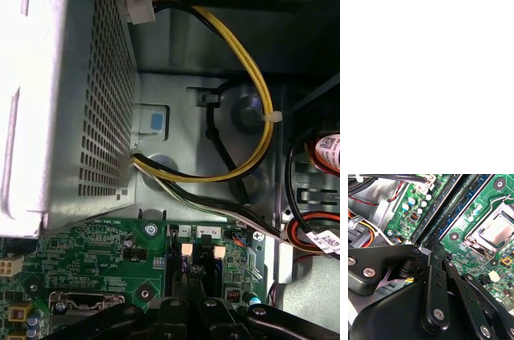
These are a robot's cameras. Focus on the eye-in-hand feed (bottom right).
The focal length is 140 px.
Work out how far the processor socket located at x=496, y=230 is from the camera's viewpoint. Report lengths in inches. It's 7 inches away.
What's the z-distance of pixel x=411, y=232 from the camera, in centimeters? About 18 centimeters.
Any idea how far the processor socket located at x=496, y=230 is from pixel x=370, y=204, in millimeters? Roughly 162 millimeters in a straight line.
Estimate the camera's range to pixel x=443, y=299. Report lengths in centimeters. Its depth is about 8 centimeters.
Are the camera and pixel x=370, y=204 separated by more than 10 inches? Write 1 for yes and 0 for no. 0
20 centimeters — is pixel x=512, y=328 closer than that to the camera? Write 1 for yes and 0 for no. 1
